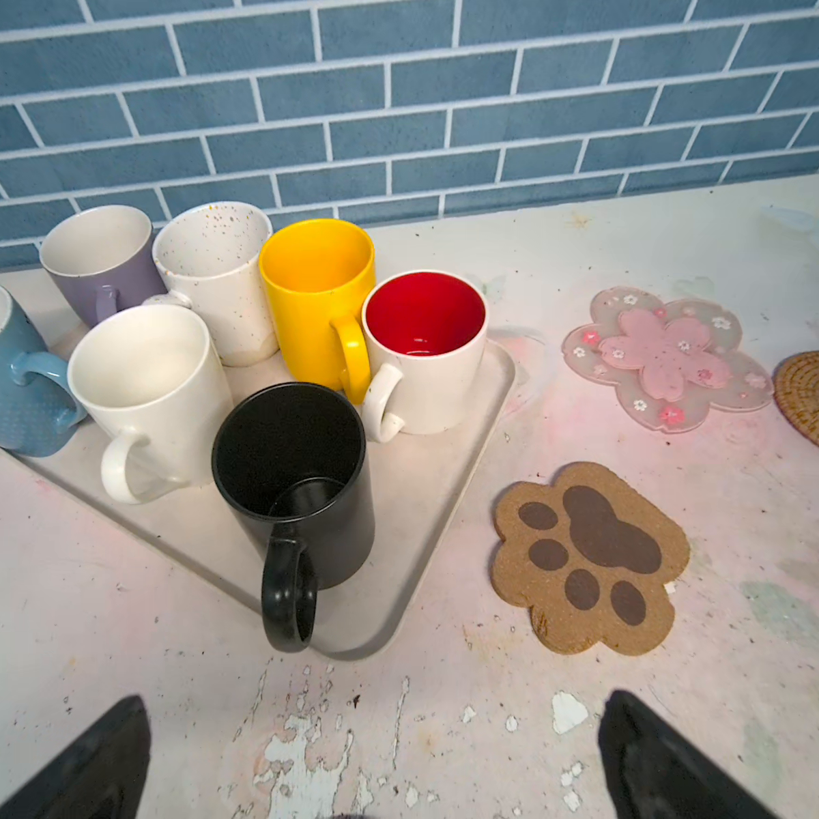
If the end effector travels 40 centimetres straight along where it's pointed, does it stop short of the tray at (422, 467)? Return a boolean.
false
If I'm looking through this camera, how far away is the paw-print coaster at (591, 553)? Tell me briefly.
Roughly 29.9 centimetres.
Do you know how far the fingertips are from the black mug at (291, 473)? Tell me briefly.
About 23.1 centimetres from the black mug at (291, 473).
For the tray at (422, 467), what's the left/right correction for the gripper? Tell me briefly.
3.6 centimetres right, more or less.
To grab the paw-print coaster at (591, 553), do I steer left or right? Tell me briefly.
right
